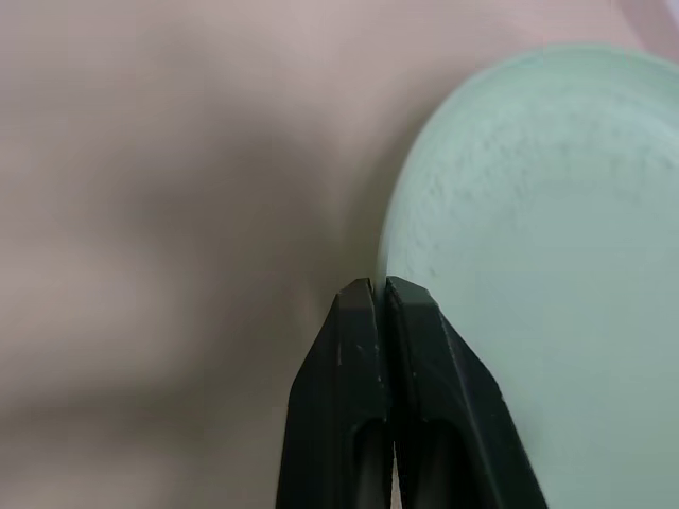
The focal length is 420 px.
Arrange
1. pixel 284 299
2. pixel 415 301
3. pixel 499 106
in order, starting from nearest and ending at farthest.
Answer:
pixel 415 301, pixel 284 299, pixel 499 106

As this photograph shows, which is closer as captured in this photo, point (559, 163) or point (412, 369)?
point (412, 369)

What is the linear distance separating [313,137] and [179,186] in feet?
0.14

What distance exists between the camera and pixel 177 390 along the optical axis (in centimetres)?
9.2

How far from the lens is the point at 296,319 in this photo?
0.360ft

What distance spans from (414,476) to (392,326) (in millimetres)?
26

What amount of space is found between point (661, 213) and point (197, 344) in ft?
0.58

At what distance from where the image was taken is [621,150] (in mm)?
156

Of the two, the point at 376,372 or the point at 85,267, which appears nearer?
the point at 376,372

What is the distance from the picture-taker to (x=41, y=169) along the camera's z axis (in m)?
0.09

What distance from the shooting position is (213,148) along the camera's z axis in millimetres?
112

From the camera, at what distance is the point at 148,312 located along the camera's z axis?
95mm

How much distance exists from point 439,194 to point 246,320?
6.8cm

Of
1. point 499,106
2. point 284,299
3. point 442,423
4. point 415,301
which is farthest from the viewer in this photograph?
point 499,106

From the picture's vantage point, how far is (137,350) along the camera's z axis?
0.09 meters

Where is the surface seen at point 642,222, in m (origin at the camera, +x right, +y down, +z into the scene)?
(0.116, -0.013, 0.159)

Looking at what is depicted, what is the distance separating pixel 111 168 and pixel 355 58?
3.34 inches

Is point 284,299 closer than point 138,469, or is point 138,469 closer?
point 138,469

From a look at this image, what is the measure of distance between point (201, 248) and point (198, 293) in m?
0.01

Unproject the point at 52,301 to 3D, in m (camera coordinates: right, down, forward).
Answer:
(-0.060, 0.009, 0.087)

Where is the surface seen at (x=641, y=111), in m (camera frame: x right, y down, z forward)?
(0.115, -0.056, 0.158)

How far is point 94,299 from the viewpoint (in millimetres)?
91

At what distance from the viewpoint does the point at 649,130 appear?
0.16 meters
